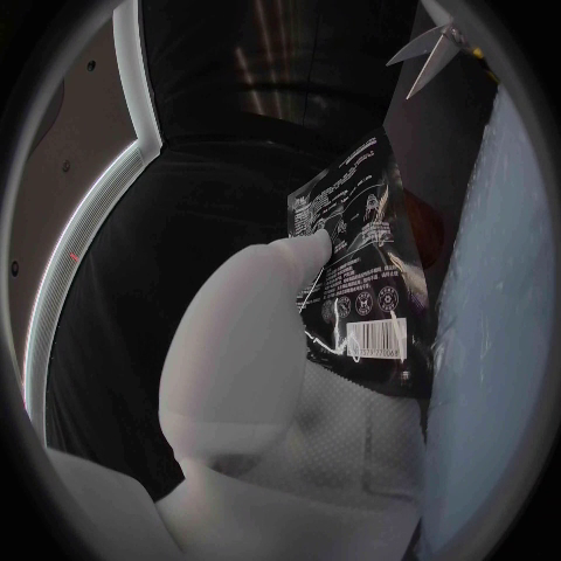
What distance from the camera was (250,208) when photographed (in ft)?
2.501

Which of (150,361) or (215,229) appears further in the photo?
(215,229)

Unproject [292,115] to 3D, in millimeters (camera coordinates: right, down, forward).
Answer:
(64, -775, 731)

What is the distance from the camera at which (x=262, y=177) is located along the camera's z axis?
0.859 metres

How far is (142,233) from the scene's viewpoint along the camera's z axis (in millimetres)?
663

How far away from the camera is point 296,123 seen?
766 millimetres

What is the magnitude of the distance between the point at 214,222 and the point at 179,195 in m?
0.334

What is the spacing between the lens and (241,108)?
726 mm

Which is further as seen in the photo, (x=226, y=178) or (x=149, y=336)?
(x=226, y=178)

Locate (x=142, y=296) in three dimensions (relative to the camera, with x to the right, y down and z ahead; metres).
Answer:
(-0.621, 0.055, 0.541)

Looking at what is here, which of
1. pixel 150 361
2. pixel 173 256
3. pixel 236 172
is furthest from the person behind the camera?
pixel 236 172

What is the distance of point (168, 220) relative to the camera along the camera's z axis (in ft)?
2.310

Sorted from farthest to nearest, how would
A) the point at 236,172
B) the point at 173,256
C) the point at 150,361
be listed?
the point at 236,172 > the point at 173,256 > the point at 150,361

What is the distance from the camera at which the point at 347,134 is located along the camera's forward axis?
74.5 centimetres

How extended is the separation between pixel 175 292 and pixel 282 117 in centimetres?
94.7

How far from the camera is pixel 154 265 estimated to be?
0.602 meters

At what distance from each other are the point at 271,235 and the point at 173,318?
507mm

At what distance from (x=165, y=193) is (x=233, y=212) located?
513mm

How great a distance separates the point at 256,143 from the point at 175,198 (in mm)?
583

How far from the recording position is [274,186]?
83.4 cm

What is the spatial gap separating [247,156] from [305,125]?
1.297ft

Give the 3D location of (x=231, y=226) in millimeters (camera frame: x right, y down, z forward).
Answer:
(-236, -208, 714)

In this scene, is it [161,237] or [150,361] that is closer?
[150,361]
